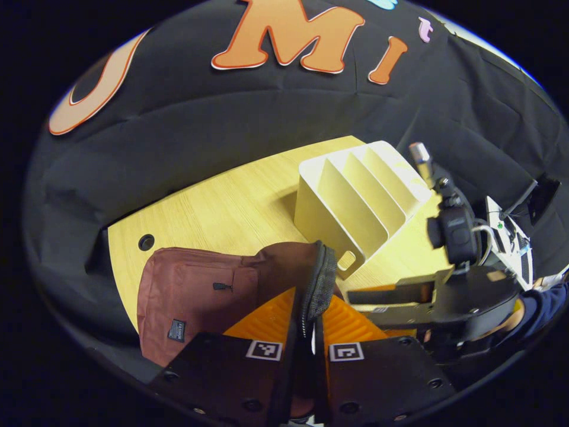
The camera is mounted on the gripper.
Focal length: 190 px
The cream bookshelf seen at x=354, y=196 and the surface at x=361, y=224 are 7.2 cm apart.
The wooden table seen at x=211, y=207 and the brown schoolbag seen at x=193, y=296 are 29.1 cm apart.
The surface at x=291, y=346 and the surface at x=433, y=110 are 127.7 cm apart.
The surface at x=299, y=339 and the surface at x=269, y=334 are 1.5 cm apart.
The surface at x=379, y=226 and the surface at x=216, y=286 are 33.5 cm apart.
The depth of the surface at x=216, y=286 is 30.5 cm.
